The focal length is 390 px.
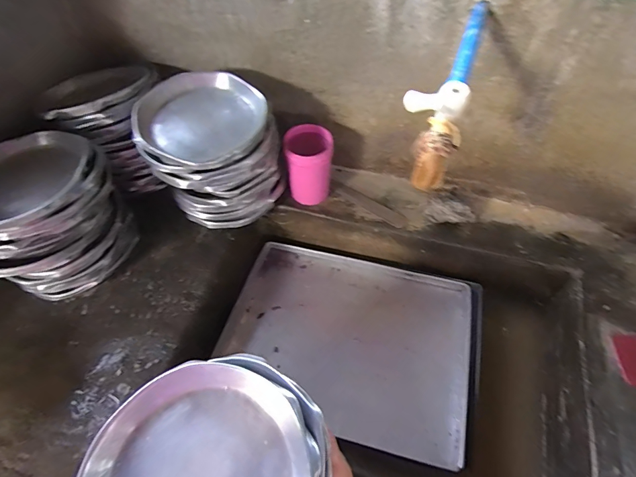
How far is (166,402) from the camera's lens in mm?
396

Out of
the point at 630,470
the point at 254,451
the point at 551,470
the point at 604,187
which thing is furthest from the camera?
the point at 604,187

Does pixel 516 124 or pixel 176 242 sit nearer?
pixel 516 124

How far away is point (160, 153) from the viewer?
563 millimetres

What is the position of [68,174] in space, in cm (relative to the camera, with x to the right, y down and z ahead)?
(-35.7, -9.3, 56.9)

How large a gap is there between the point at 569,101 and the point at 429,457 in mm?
593

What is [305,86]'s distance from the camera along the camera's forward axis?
697 mm

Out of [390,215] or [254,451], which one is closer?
[254,451]

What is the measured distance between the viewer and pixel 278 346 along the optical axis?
0.729 m

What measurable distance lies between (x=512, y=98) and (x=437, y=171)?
296mm

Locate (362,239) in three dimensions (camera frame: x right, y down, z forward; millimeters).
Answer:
(94, 1, 790)

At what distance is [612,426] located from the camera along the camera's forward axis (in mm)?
535

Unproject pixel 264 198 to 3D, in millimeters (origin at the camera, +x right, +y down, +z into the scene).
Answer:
(-101, -77, 742)

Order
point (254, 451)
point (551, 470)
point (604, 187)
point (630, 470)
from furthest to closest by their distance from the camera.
1. point (604, 187)
2. point (551, 470)
3. point (630, 470)
4. point (254, 451)

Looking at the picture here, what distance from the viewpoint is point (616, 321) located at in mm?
629

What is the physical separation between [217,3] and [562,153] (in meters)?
0.628

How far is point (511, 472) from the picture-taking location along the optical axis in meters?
0.645

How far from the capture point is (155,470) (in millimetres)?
372

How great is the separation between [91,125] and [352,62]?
1.441ft

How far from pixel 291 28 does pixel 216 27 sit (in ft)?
0.447

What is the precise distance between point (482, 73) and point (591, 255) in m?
0.391

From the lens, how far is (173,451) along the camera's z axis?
0.381m

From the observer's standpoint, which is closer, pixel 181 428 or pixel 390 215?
pixel 181 428
